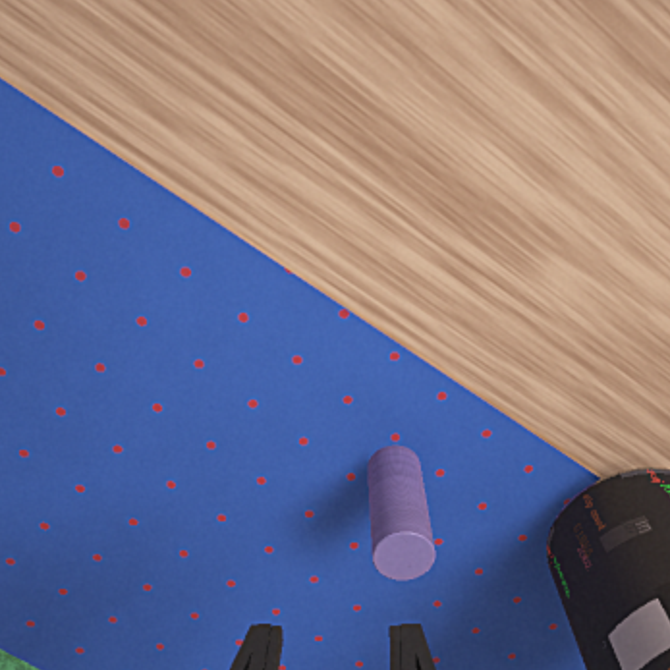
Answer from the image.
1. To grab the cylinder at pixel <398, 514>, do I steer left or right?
The answer is right.
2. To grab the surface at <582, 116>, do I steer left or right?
The answer is right.
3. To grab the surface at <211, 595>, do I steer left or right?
The answer is left.
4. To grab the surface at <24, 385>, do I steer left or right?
The answer is left.
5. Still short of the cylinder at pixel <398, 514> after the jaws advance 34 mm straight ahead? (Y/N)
Y.
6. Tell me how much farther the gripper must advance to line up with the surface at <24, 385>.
Estimated 95 mm.
